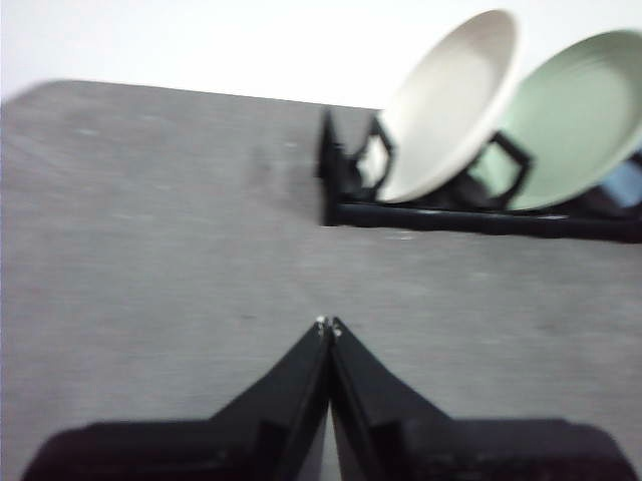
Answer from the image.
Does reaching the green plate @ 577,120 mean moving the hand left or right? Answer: Right
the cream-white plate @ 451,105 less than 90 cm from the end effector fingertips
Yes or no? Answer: Yes
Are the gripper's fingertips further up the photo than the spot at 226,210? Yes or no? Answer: No
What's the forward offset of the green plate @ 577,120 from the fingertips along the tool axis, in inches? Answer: 14.1 in
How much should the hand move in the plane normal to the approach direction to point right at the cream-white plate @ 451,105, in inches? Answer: Right by 4.8 in, then up by 1.6 in
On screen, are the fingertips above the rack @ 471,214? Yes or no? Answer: No
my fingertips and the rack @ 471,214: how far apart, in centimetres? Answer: 35.2 cm
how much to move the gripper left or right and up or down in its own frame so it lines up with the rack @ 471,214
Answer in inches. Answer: Right by 5.6 in, then down by 2.4 in
